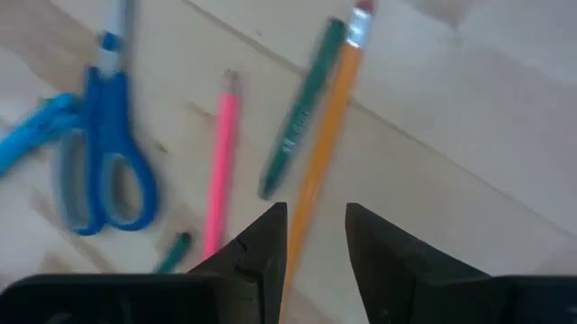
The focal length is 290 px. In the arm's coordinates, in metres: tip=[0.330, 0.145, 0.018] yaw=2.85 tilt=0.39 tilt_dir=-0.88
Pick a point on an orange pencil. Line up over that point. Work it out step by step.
Orange pencil: pixel (322, 153)
Going straight down, the gripper lands at: (333, 195)
Error right in the image: about -0.005 m
Error up in the image: about 0.019 m
Image right, in the arm's axes = (cos(yaw), sin(yaw)) = (cos(2.85), sin(2.85)) = (-0.958, 0.287)
Image up, in the arm's axes = (-sin(yaw), cos(yaw)) = (-0.287, -0.958)
Move = error right * image right + error up * image up = -0.005 * (-0.958, 0.287) + 0.019 * (-0.287, -0.958) = (-0.001, -0.020) m
New position = tip + move = (0.330, 0.145) + (-0.001, -0.020) = (0.329, 0.125) m
Distance to move = sqrt((-0.001)^2 + (-0.020)^2) = 0.02002 m
Already lined up (within 0.02 m)? 0.02002 >= 0.02, so no
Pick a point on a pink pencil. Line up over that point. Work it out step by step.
Pink pencil: pixel (218, 172)
Going straight down, the gripper lands at: (333, 195)
Error right in the image: about -0.060 m
Error up in the image: about 0.007 m
Image right, in the arm's axes = (cos(yaw), sin(yaw)) = (cos(2.85), sin(2.85)) = (-0.958, 0.287)
Image up, in the arm's axes = (-sin(yaw), cos(yaw)) = (-0.287, -0.958)
Move = error right * image right + error up * image up = -0.060 * (-0.958, 0.287) + 0.007 * (-0.287, -0.958) = (0.055, -0.024) m
New position = tip + move = (0.330, 0.145) + (0.055, -0.024) = (0.385, 0.121) m
Distance to move = sqrt(0.055^2 + (-0.024)^2) = 0.060 m
Already lined up (within 0.02 m)? 0.060 >= 0.02, so no
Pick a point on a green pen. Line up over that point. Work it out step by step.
Green pen: pixel (300, 121)
Going straight down, the gripper lands at: (333, 195)
Error right in the image: about -0.015 m
Error up in the image: about 0.034 m
Image right, in the arm's axes = (cos(yaw), sin(yaw)) = (cos(2.85), sin(2.85)) = (-0.958, 0.287)
Image up, in the arm's axes = (-sin(yaw), cos(yaw)) = (-0.287, -0.958)
Move = error right * image right + error up * image up = -0.015 * (-0.958, 0.287) + 0.034 * (-0.287, -0.958) = (0.005, -0.037) m
New position = tip + move = (0.330, 0.145) + (0.005, -0.037) = (0.335, 0.108) m
Distance to move = sqrt(0.005^2 + (-0.037)^2) = 0.037 m
Already lined up (within 0.02 m)? 0.037 >= 0.02, so no
